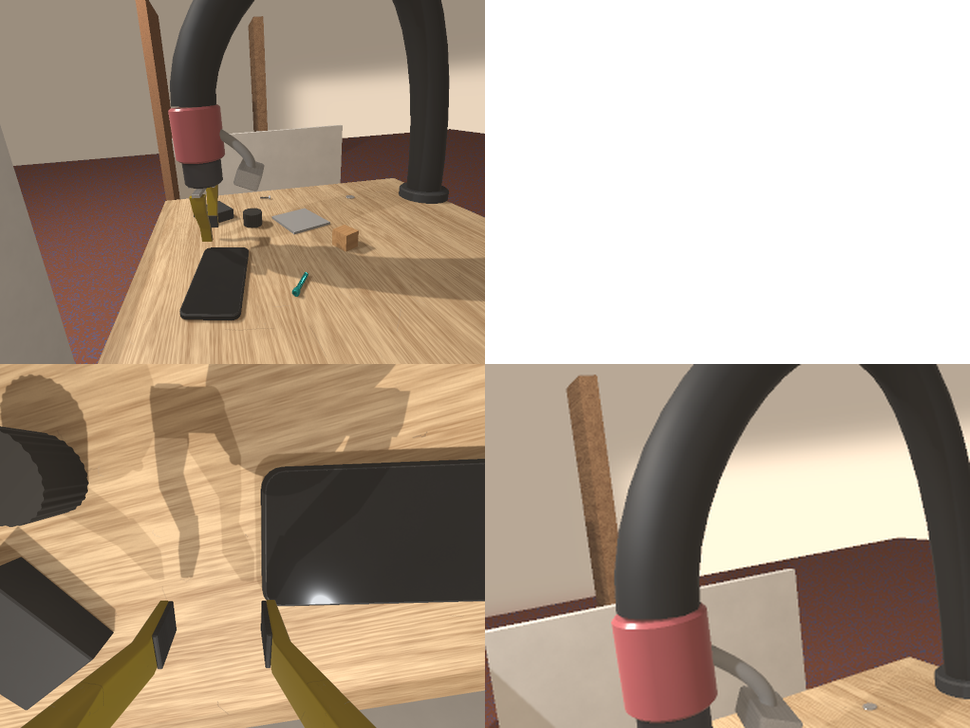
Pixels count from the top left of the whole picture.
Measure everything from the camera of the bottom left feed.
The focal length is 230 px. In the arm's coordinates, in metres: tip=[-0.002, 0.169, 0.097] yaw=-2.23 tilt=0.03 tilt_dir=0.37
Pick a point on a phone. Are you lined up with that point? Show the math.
Phone: pixel (374, 533)
Spot straight below the gripper: (222, 591)
Gap right in the image ≈ 0.070 m
Gap up in the image ≈ 0.035 m
Image right, in the arm's axes = (cos(yaw), sin(yaw)) = (cos(-2.23), sin(-2.23)) = (-0.612, -0.790)
Image up, in the arm's axes = (-sin(yaw), cos(yaw)) = (0.790, -0.612)
Move = gap right × image right + gap up × image up = 0.070 × (-0.612, -0.790) + 0.035 × (0.790, -0.612) = (-0.015, -0.077) m
Goal = tip + move = (-0.002, 0.169) + (-0.015, -0.077) = (-0.017, 0.092) m
Length of the move = √((-0.015)² + (-0.077)²) = 0.078 m
Lined up (within 0.02 m)? 0.078 ≥ 0.02, so no
